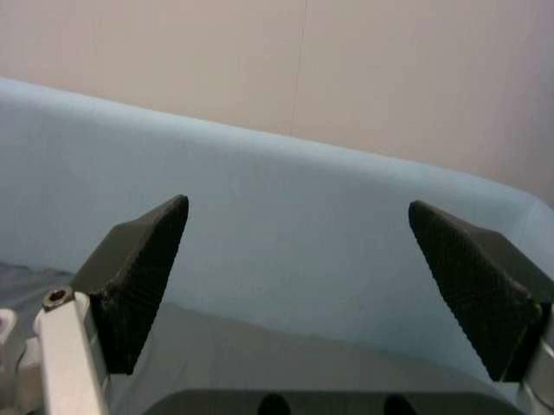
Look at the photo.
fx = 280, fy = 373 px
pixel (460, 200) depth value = 16.0 inches
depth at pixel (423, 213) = 4.5 inches
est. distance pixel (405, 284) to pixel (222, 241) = 11.4 inches
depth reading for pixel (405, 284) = 17.1 inches
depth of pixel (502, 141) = 20.0 inches
